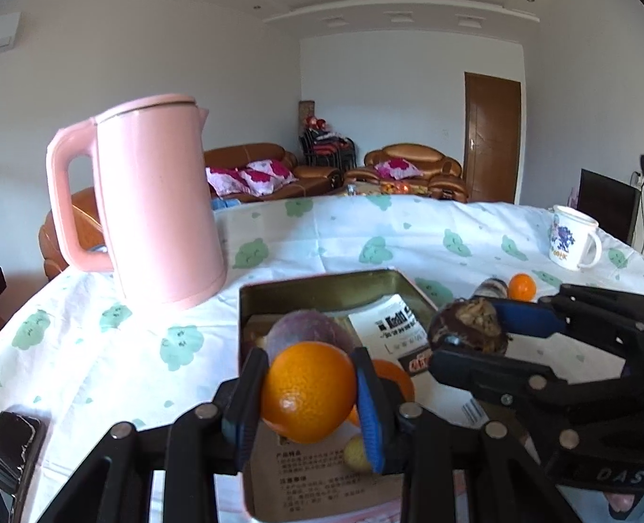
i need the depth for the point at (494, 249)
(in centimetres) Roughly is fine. around 44 centimeters
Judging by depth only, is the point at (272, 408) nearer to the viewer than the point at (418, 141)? yes
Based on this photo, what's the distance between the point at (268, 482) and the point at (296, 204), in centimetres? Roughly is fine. around 39 centimeters
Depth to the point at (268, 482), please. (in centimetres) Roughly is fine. around 13 centimeters
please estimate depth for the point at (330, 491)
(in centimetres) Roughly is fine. around 12 centimeters
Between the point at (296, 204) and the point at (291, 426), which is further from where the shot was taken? the point at (296, 204)
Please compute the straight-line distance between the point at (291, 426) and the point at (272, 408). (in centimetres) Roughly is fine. around 1 centimeter
